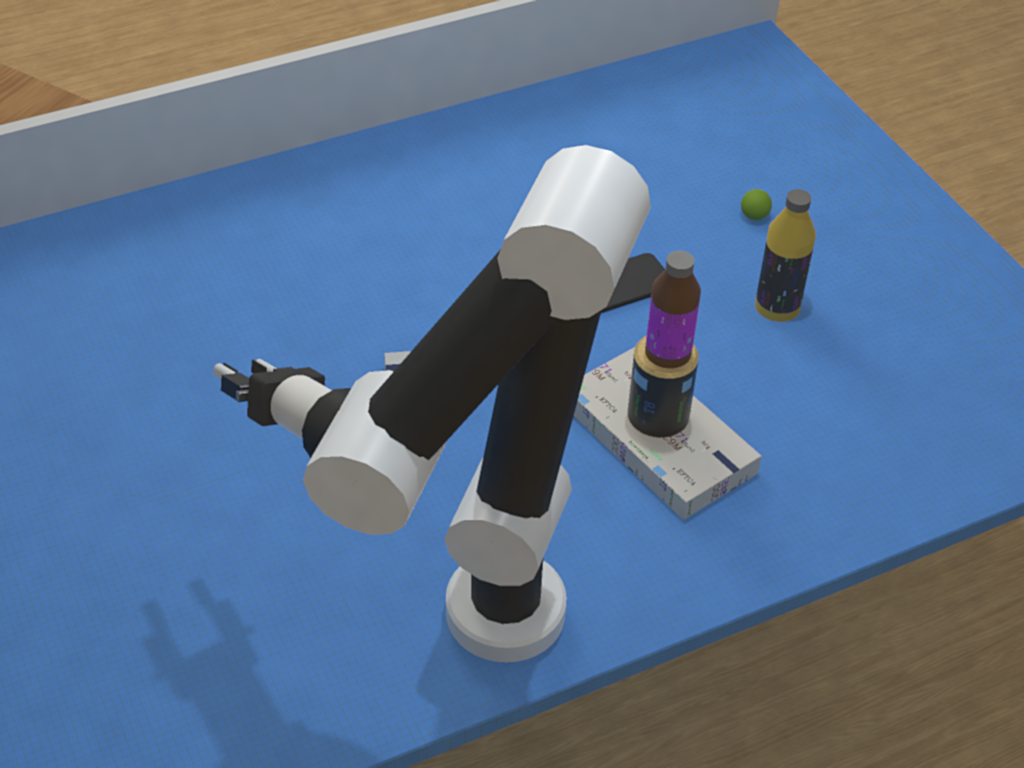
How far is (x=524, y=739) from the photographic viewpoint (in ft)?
7.818

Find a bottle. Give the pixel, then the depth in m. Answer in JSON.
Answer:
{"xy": [673, 313], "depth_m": 1.750}

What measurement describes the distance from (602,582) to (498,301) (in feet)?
1.821

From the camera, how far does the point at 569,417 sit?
1.475 meters

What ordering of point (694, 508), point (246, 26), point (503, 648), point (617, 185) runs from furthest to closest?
1. point (246, 26)
2. point (694, 508)
3. point (503, 648)
4. point (617, 185)

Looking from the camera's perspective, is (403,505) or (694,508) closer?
(403,505)

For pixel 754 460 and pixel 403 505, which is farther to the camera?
pixel 754 460

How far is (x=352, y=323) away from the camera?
6.739 ft

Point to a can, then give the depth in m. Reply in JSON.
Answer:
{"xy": [660, 395], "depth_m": 1.830}

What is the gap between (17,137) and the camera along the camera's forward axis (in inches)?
81.97

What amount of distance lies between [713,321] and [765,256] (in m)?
0.111

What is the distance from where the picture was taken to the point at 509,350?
4.392 ft

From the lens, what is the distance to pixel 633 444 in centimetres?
188.0

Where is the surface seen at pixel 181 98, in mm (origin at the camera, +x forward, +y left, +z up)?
(2154, 443, 383)

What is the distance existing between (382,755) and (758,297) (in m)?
0.800

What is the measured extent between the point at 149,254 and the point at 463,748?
2.800 feet

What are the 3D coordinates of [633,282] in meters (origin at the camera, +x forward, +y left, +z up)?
(2.107, -0.159, 0.133)

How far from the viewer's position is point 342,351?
6.624 ft

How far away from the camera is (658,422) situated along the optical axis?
1863mm
